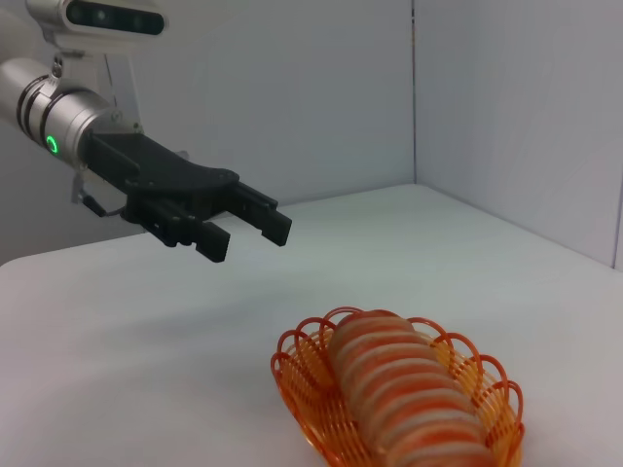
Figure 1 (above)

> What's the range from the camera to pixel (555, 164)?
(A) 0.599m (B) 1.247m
(A)
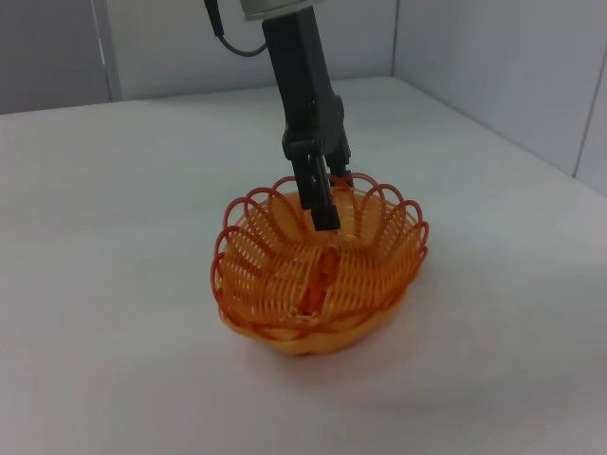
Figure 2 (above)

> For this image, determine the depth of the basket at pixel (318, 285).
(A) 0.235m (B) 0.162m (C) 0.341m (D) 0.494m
(C)
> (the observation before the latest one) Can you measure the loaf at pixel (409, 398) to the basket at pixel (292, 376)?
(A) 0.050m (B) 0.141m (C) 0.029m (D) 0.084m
(D)
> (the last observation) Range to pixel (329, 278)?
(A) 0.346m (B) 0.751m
(A)
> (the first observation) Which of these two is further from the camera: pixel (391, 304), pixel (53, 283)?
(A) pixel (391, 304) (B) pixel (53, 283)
(B)
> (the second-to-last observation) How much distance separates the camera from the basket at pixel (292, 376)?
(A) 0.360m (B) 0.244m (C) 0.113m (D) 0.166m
(A)
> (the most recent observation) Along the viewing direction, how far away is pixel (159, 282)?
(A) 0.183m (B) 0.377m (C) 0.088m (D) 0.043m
(B)
